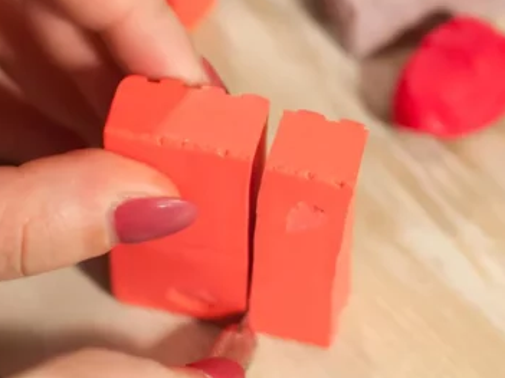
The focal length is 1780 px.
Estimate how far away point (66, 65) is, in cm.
30.4
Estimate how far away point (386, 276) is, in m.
0.312
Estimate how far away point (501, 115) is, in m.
0.330
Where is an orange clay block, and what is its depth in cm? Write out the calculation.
Position in the image: (203, 178)
Edge pixels: (180, 82), (192, 315)
Span in pixels = sqrt((192 - 180)^2 + (315 - 82)^2) = 233 px
Real span ≈ 3.6 cm
Distance = focal length * real span / span in pixels = 1780 * 3.6 / 233 = 27.5 cm
